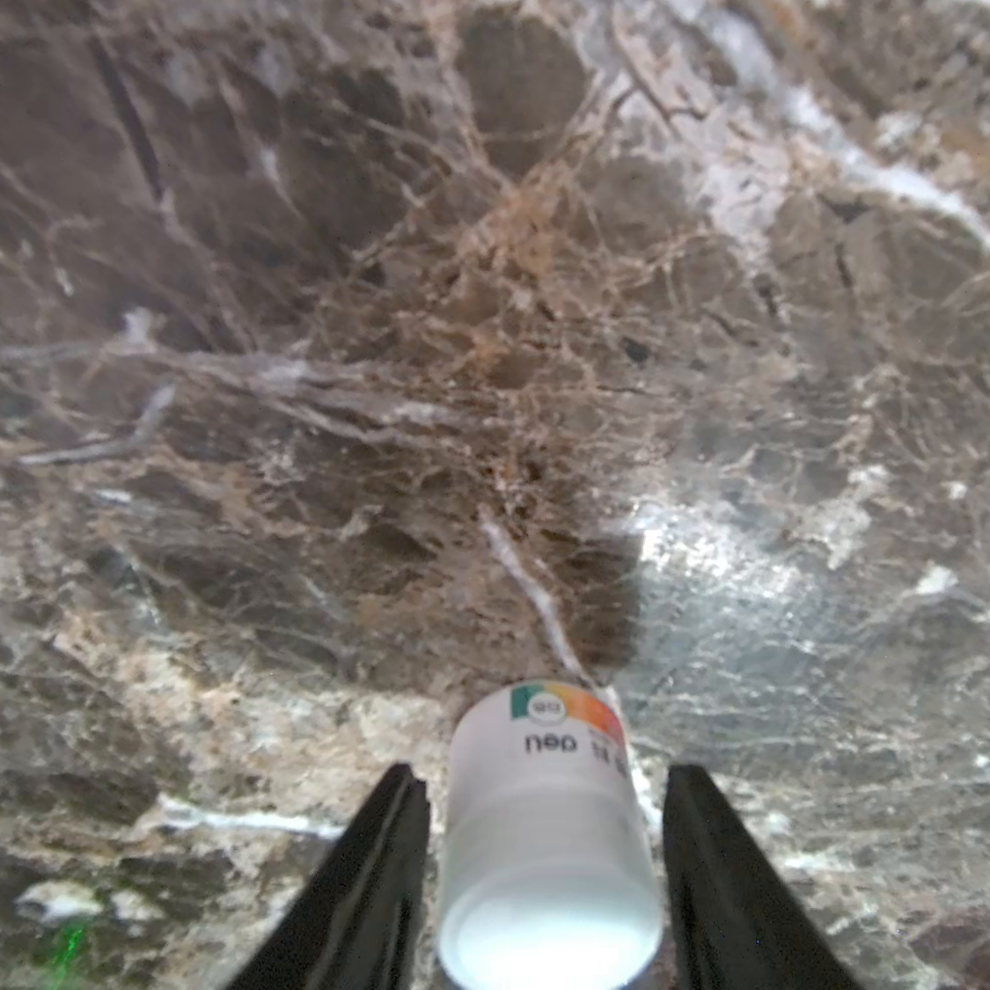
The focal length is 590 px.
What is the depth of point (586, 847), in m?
0.085
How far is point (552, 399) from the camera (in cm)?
8.9
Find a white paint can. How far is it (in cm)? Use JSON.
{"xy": [551, 889], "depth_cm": 8.3}
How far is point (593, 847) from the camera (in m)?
0.086
